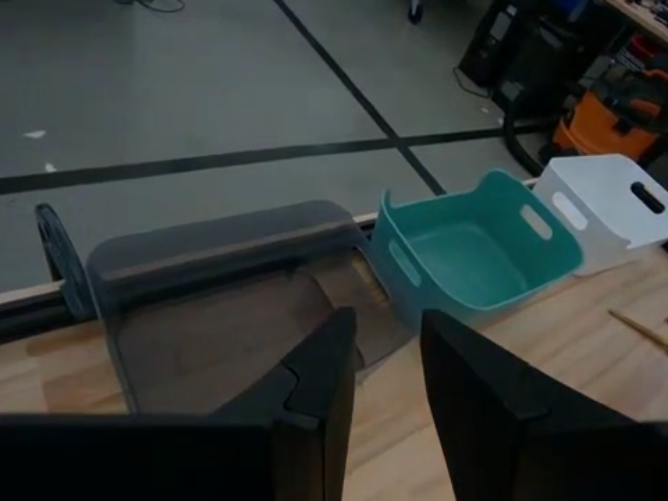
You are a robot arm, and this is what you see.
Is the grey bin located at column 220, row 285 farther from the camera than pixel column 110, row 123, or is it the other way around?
Of the two, the grey bin located at column 220, row 285 and pixel column 110, row 123, the farther is pixel column 110, row 123.
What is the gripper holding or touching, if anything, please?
Nothing that can be seen.
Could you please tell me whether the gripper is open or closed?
The gripper is open, with a gap between its two fingers.
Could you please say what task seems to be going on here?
The exact task isn't clear, but it may involve sorting or placing items into the containers on the wooden table.
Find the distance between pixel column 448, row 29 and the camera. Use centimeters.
The depth of pixel column 448, row 29 is 354.7 cm.
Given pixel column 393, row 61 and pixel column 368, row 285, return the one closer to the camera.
In the depth comparison of pixel column 393, row 61 and pixel column 368, row 285, the closer one is pixel column 368, row 285.
